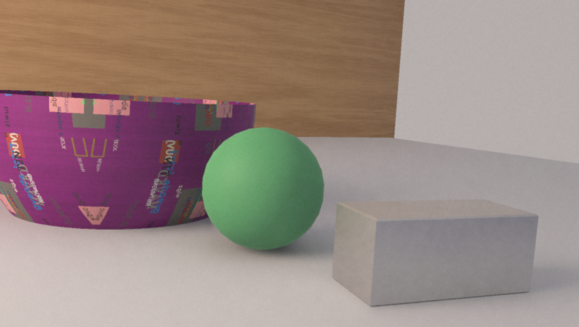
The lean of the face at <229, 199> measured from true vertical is 0°.
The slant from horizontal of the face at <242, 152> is 50°.
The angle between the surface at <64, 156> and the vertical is 12°.
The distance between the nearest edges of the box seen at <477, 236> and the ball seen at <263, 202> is 3 centimetres.
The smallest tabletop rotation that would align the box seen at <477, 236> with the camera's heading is 69°.
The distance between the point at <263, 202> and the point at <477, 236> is 10 centimetres.
